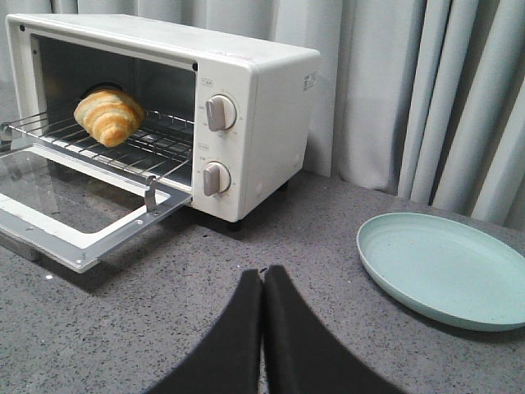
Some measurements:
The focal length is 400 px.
Before I do anything, I need to know how wide the bread near (110, 115) is. [centimetres] Number only. -> 7.7
